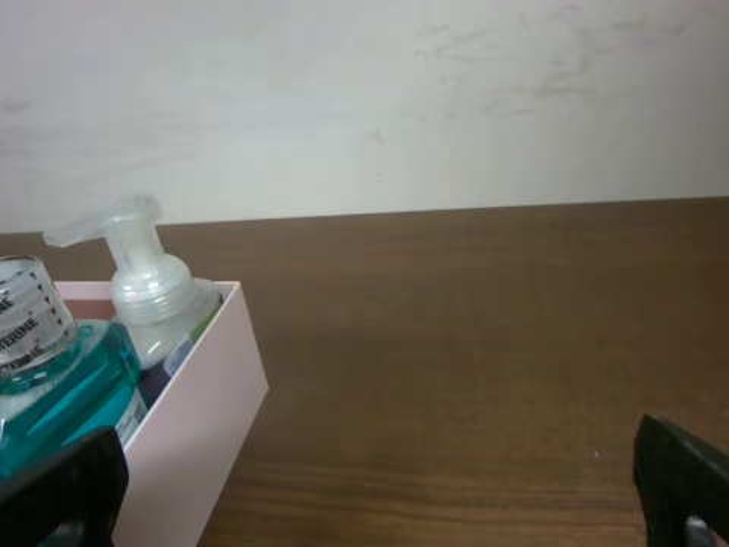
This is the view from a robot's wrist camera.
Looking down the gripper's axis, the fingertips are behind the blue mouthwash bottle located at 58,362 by 8.1 centimetres.
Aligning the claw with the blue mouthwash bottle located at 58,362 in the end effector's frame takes 11.4 centimetres left and 3.7 centimetres down.
